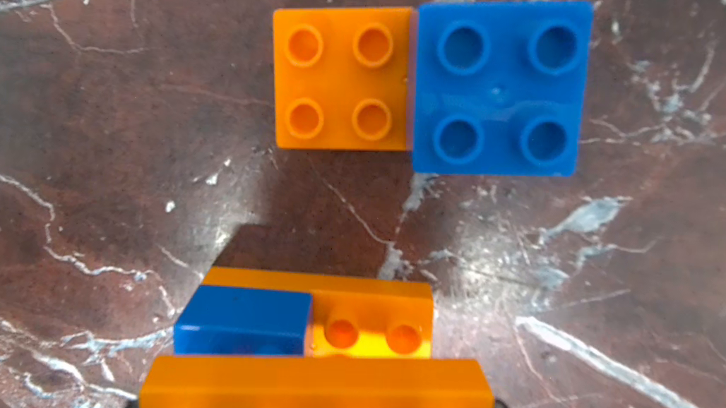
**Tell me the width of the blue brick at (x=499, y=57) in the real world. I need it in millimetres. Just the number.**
32

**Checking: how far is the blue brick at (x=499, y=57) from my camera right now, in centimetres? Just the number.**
9.0

